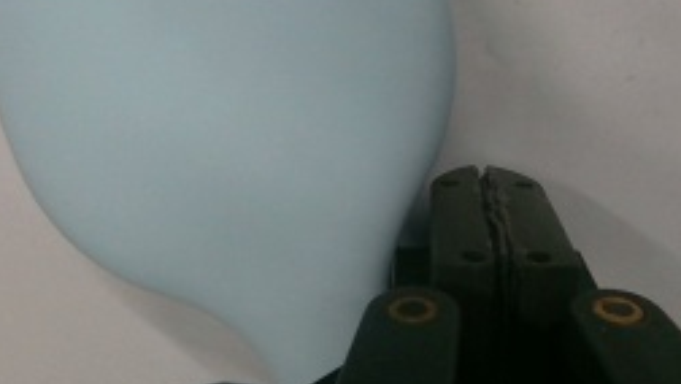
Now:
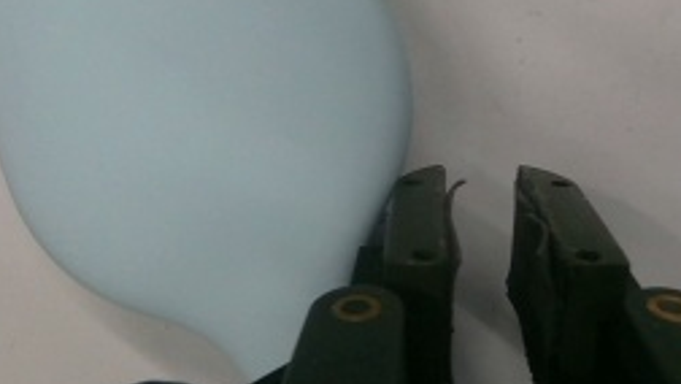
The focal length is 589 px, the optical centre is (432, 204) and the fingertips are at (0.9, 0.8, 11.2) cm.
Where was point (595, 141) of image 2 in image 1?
[595, 91]
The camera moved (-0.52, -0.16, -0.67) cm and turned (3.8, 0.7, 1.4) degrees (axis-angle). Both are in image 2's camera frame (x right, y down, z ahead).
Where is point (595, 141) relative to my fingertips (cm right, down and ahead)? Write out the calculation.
Same point in image 1: (595, 91)
Lens distortion: small
Without the rotation = (595, 91) rotated by (-3.8, -0.7, -1.4) degrees = (583, 128)
Parallax in y = 128 - 141 = -13 px
Pixels from centre = 128 - 204 = -76 px
Depth = (focal length · move down - pixels from centre · move ahead) / parallax = (589 · (-0.16) - (-76) · (-0.67)) / (-13) = (-94.24 - 50.92) / (-13) = -145.16 / (-13) = 11.2 cm
Right of the camera = (x - centre x) · depth / focal length = (595 - 432) · 11.2 / 589 = 3.1 cm
Down from the camera = (y - centre y) · depth / focal length = (141 - 204) · 11.2 / 589 = -1.2 cm
Offset = (right, down, depth) - fingertips = (3.1, -1.2, 11.2) - (0.9, 0.8, 11.2) = (2.2, -2.0, 0.0) cm
Would the fingertips close on that exact spot? no
